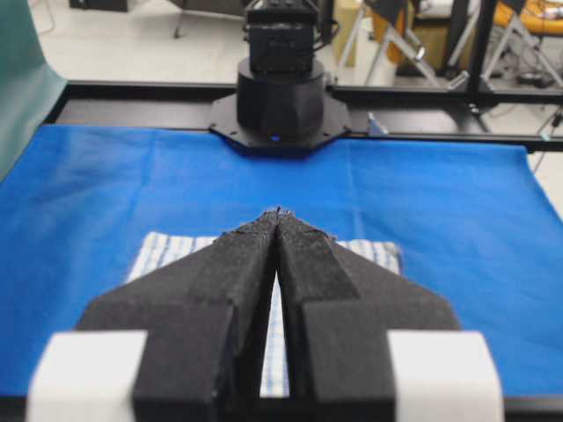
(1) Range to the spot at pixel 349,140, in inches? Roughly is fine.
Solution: Around 31 in
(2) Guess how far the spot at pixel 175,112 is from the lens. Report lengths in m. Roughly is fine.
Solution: Around 0.85 m
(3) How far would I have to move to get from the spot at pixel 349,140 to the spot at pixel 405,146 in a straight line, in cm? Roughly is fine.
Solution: Around 8 cm
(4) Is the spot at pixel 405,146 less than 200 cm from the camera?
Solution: Yep
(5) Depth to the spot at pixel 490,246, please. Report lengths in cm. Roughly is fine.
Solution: Around 60 cm
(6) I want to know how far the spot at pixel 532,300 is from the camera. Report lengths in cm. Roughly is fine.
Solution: Around 53 cm
